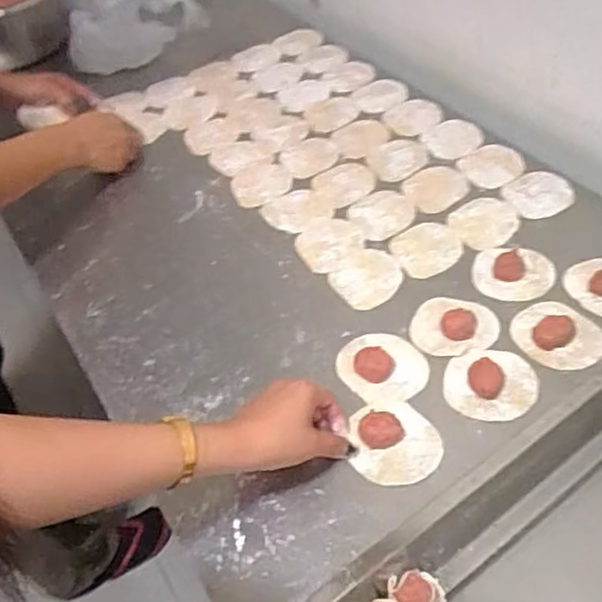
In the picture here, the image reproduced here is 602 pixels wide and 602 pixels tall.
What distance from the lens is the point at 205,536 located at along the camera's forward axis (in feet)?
1.81

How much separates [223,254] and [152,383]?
7.00 inches

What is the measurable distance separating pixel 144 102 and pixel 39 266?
13.41 inches

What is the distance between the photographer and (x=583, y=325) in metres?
0.64

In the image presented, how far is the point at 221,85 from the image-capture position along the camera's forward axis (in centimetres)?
100.3

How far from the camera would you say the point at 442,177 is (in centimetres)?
81.5

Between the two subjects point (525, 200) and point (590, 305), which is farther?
point (525, 200)

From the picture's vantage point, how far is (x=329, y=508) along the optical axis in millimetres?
553

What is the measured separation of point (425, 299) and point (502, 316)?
0.08 m

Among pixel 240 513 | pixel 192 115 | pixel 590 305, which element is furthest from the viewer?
pixel 192 115

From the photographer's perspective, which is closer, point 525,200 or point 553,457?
point 553,457

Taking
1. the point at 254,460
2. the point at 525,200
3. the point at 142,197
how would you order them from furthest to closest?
the point at 142,197
the point at 525,200
the point at 254,460

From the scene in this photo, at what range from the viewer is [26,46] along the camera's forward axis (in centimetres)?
111.5

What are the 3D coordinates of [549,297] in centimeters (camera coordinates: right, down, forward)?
(25.7, -0.5, 66.9)

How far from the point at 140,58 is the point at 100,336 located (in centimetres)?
56.6

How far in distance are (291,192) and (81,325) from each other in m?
0.30

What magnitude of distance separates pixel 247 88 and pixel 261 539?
688 millimetres

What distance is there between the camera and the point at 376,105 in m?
0.93

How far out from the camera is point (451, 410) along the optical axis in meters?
0.60

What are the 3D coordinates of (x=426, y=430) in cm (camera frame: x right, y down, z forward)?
(11.3, 11.4, 58.8)

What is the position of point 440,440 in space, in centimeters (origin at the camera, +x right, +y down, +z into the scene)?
(12.3, 12.2, 57.9)

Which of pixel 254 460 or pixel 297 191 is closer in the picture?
pixel 254 460

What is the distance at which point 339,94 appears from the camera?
0.96 meters
